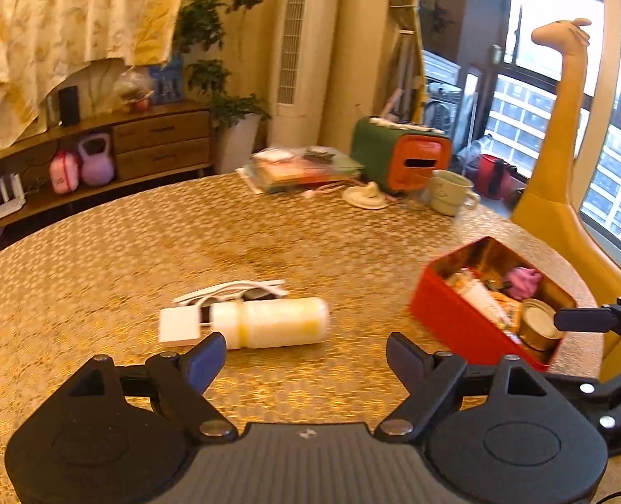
What distance separates pixel [341, 60] from the camera?
1.60m
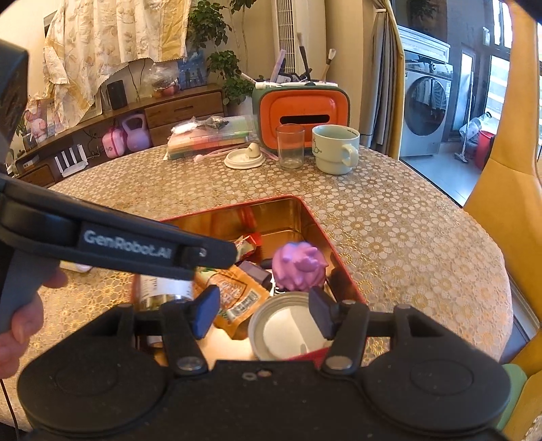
What distance separates pixel [372, 243] from the camera?
0.31m
